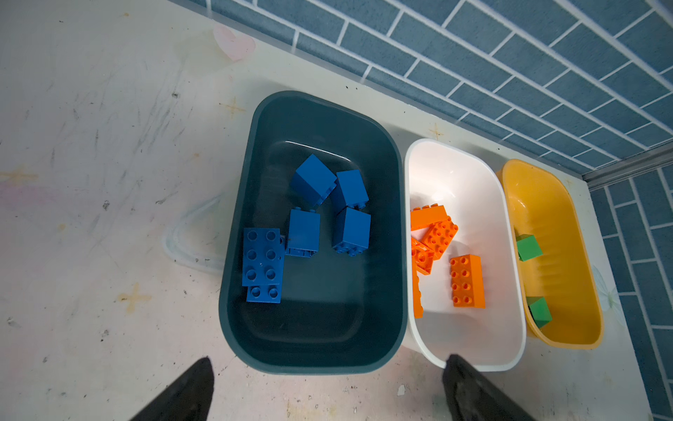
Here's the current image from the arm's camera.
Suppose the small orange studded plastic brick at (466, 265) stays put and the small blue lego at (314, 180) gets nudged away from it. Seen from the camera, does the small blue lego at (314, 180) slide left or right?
left
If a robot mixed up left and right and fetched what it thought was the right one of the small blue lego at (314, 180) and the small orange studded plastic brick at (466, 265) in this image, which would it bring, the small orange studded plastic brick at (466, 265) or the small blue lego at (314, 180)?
the small blue lego
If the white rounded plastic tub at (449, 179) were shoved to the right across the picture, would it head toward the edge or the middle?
the edge
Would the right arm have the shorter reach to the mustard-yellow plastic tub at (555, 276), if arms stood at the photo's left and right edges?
yes
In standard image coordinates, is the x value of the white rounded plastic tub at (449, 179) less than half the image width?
no
